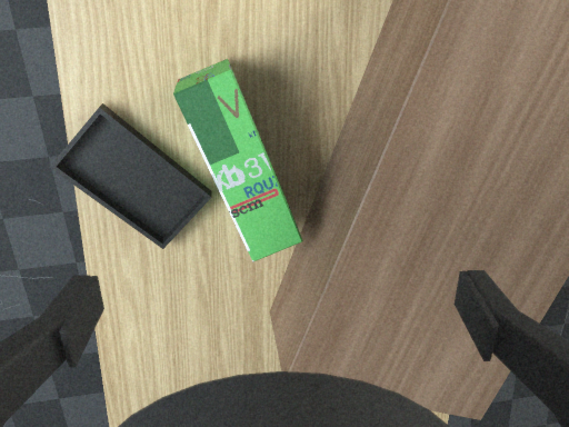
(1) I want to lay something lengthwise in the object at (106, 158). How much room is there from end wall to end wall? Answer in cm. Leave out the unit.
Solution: 7
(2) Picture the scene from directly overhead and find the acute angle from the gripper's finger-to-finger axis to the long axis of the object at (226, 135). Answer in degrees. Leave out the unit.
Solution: 69
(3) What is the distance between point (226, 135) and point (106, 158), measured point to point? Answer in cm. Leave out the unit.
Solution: 8
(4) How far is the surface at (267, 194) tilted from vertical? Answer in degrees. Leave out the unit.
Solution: 90
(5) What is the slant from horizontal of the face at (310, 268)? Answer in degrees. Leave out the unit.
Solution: 90
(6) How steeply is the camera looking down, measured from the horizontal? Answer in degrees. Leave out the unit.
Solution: 66
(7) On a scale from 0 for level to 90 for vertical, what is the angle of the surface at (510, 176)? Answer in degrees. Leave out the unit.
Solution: 0
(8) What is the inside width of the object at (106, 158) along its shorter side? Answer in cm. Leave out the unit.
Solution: 4
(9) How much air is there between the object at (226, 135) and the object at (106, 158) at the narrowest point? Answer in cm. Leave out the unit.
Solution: 1
